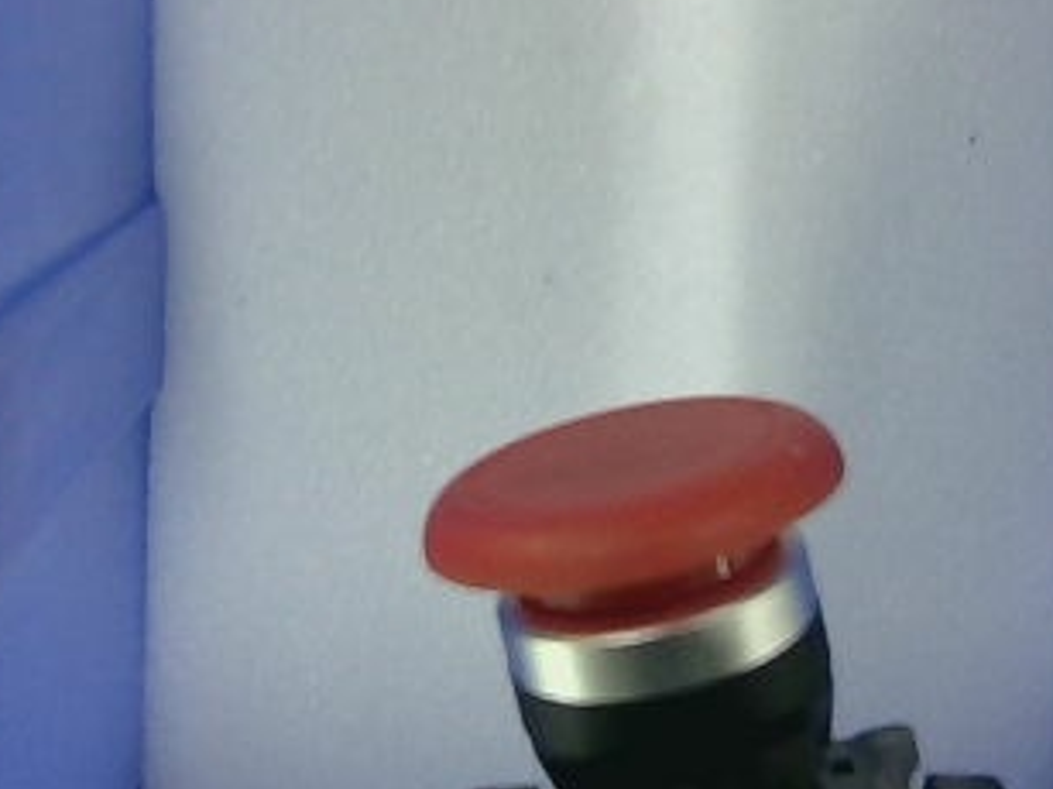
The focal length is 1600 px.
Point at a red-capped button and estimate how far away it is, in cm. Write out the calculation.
Location: (612, 505)
Opposite edges: (426, 557), (833, 445)
Apparent size = √((833 - 426)² + (557 - 445)²) = 422 px
Actual size ≈ 3.8 cm
Distance = focal length · actual size / apparent size = 1600 · 3.8 / 422 = 14.4 cm
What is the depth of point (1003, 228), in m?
0.28
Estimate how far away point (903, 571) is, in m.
0.29
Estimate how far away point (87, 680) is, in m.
0.24
